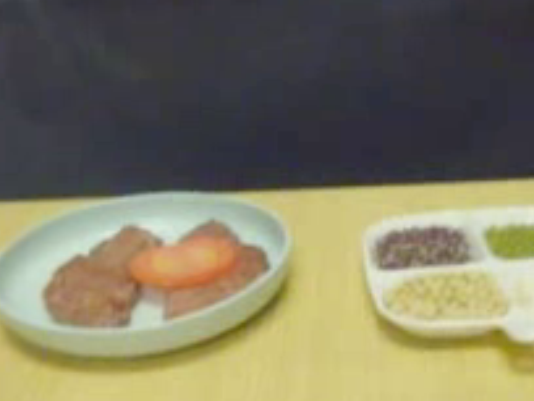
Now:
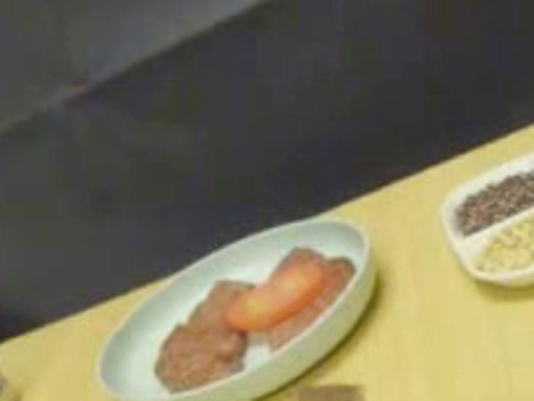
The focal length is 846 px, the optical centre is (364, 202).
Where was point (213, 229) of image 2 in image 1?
[137, 170]
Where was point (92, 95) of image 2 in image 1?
[66, 10]
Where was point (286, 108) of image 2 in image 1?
[241, 84]
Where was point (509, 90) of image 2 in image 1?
[459, 142]
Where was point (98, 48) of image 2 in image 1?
out of view
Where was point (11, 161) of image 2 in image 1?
out of view
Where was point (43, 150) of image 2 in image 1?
out of view
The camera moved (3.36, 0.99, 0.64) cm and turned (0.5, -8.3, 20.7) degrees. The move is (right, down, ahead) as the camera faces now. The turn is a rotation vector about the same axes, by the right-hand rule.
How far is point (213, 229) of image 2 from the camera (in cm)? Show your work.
Same point in image 1: (137, 170)
Lens distortion: too large to triangulate
Depth ≈ 83.6 cm
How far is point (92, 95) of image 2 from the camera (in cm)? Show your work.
Same point in image 1: (66, 10)
Lens distortion: too large to triangulate
Depth ≈ 78.6 cm
